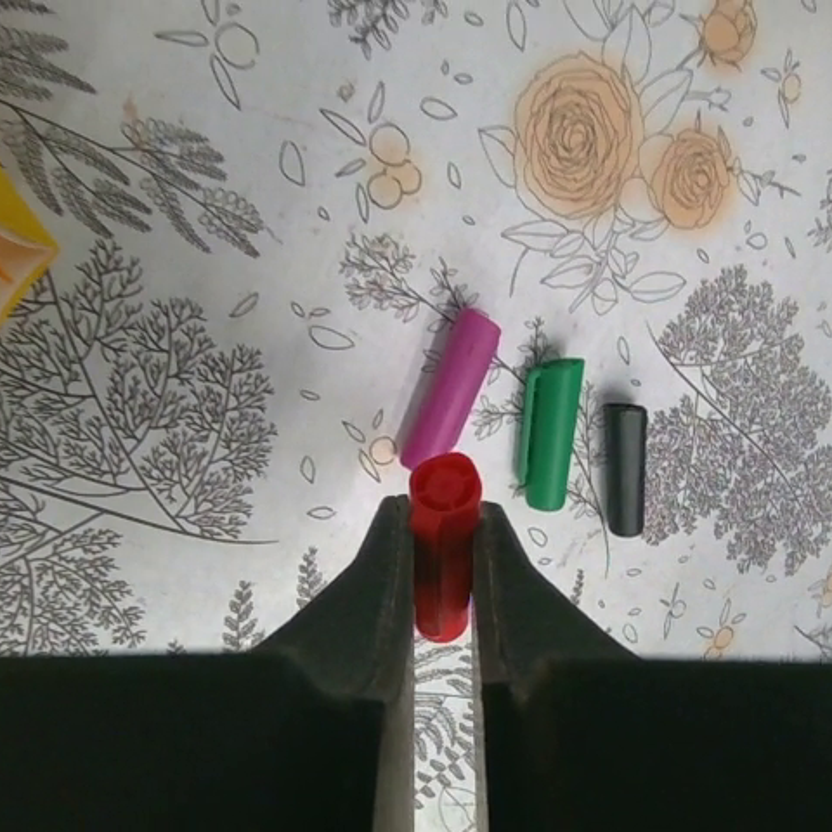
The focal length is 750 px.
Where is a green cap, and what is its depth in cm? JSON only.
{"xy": [553, 380], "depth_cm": 19.4}
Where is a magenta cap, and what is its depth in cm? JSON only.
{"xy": [472, 345], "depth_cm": 17.8}
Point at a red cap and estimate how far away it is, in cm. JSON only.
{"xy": [446, 477], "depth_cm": 12.4}
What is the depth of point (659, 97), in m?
0.195
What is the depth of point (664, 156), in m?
0.201
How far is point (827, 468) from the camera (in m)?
0.274
